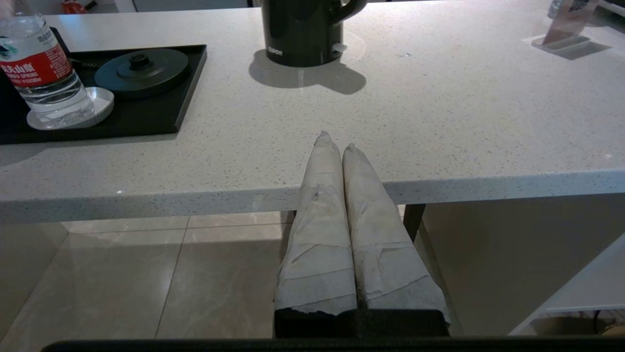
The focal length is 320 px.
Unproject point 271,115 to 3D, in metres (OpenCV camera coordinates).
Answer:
(-0.056, -0.080, 0.411)

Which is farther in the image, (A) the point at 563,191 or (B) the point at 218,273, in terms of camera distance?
(B) the point at 218,273

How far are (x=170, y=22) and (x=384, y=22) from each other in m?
0.451

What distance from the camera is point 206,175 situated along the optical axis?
332 millimetres

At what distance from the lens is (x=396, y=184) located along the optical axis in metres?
0.319

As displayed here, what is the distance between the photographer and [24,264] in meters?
1.114

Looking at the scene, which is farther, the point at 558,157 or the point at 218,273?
the point at 218,273

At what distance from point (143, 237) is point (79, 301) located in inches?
11.38

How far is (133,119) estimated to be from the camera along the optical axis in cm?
40.8

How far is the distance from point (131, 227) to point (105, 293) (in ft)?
0.916

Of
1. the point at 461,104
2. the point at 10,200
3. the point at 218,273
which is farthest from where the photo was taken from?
the point at 218,273

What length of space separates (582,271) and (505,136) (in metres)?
0.350

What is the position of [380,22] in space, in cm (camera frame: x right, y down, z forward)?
(13.4, -31.3, 63.8)

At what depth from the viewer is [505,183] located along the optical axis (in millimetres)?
326

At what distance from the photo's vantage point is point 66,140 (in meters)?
0.382

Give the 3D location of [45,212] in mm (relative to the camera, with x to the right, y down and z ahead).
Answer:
(-281, 37, 324)

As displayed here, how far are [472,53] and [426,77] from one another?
0.424 feet

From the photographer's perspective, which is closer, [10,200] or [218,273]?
[10,200]

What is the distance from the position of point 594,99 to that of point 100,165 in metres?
0.628

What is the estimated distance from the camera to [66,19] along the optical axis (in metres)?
0.696

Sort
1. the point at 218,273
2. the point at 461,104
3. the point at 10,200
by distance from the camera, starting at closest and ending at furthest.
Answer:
the point at 10,200 → the point at 461,104 → the point at 218,273

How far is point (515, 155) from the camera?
344 mm

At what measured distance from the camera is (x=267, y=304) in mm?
1081
